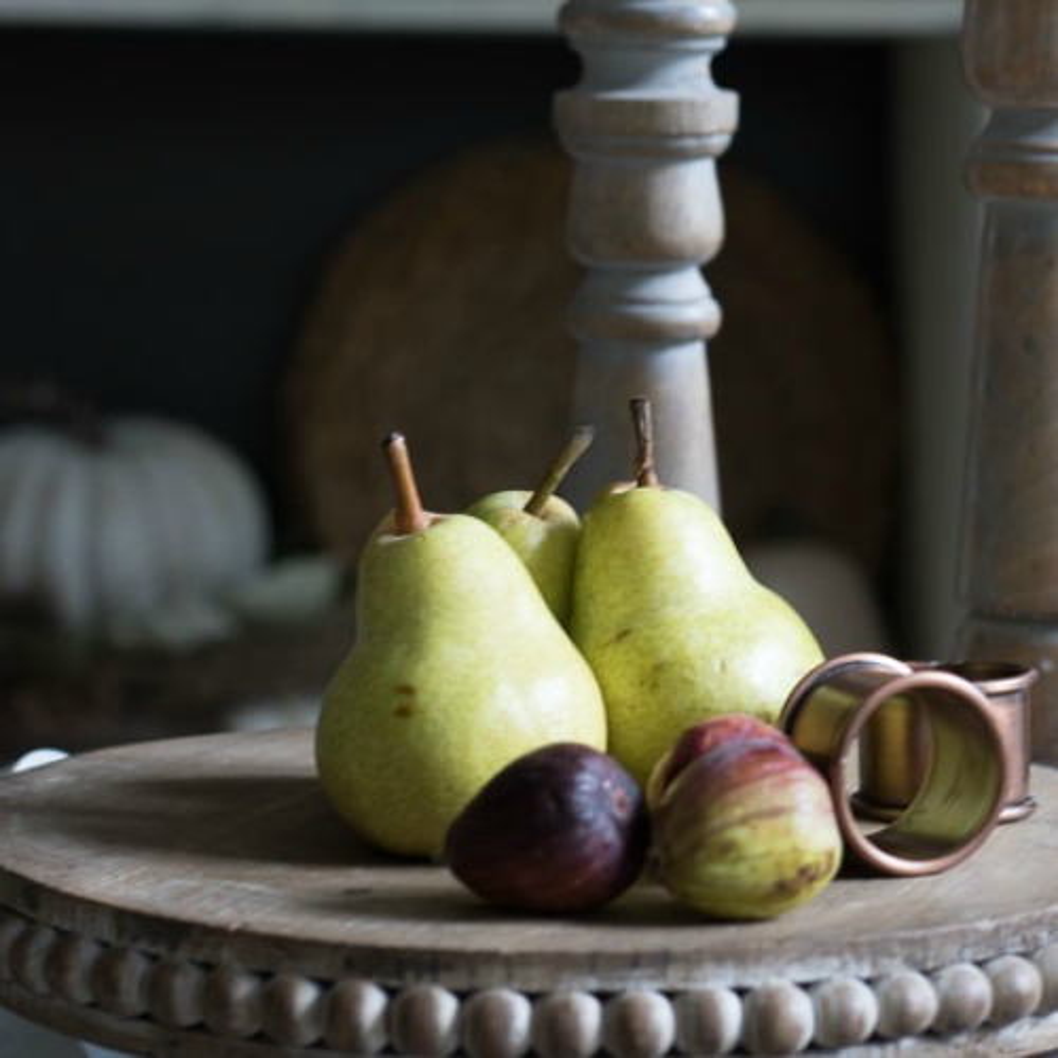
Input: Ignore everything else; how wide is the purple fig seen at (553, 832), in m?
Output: About 0.041 meters across.
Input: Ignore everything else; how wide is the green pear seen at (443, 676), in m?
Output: About 0.071 meters across.
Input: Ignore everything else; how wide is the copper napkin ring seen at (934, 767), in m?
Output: About 0.051 meters across.
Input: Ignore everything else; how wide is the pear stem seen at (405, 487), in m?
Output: About 0.006 meters across.
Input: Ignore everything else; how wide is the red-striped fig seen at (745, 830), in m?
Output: About 0.048 meters across.
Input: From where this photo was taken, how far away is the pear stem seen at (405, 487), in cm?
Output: About 111.6 centimeters from the camera.
